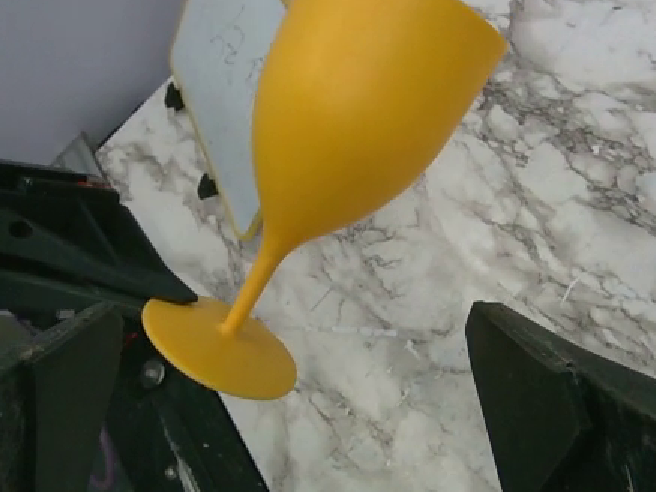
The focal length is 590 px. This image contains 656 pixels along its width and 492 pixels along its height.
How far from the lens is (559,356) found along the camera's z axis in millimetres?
102

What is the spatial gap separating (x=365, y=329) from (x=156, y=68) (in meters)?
0.491

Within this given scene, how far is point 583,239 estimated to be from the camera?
0.464 m

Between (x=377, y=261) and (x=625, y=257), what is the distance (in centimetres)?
20.2

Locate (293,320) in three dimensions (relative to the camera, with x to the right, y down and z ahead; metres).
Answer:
(-0.033, 0.070, 0.558)

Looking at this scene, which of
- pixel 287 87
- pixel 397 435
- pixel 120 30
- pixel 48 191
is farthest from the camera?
pixel 120 30

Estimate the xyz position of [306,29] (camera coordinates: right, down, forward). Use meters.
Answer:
(-0.007, -0.076, 0.205)

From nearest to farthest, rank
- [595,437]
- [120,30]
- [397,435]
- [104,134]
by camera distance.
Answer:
[595,437]
[397,435]
[120,30]
[104,134]

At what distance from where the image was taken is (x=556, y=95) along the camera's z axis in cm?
51.2

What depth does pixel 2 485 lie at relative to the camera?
3.69 inches

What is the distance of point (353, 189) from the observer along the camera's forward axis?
0.221 meters

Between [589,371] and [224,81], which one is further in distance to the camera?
[224,81]

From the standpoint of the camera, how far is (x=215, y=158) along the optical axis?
630mm

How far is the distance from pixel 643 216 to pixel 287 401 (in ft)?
1.088

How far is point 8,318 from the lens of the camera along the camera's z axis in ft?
2.438

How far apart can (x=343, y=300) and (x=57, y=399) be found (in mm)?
434

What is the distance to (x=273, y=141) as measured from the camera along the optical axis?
0.216 metres

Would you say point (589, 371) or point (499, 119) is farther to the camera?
point (499, 119)

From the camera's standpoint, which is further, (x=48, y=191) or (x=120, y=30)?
(x=120, y=30)

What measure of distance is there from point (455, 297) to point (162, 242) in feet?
1.127

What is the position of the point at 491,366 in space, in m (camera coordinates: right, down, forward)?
(0.036, 0.026, 0.130)

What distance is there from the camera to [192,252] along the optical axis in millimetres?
642

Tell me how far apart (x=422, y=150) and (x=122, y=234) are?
164mm
